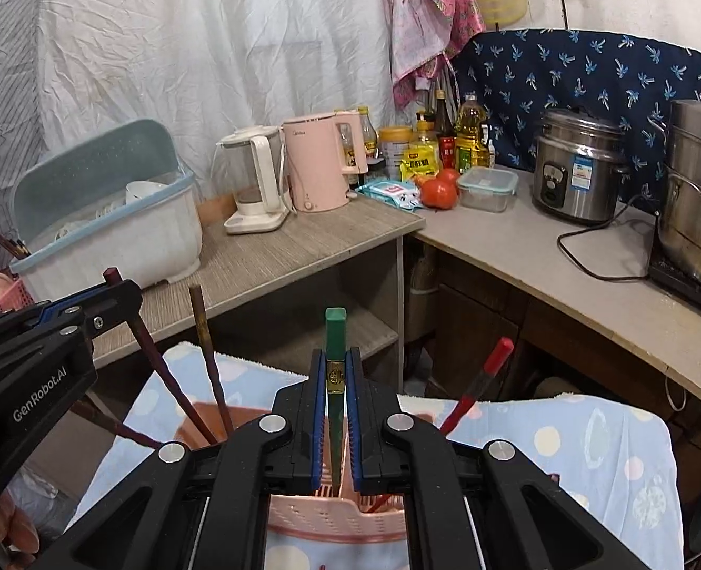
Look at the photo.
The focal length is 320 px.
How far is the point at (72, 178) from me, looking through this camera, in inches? About 18.7 inches
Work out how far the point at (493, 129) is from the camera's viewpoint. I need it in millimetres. About 1049 millimetres
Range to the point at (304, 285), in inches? About 43.4 inches
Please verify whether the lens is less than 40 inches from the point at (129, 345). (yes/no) Yes
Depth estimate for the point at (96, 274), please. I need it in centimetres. About 44.2 centimetres
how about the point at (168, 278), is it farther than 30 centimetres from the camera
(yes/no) Yes
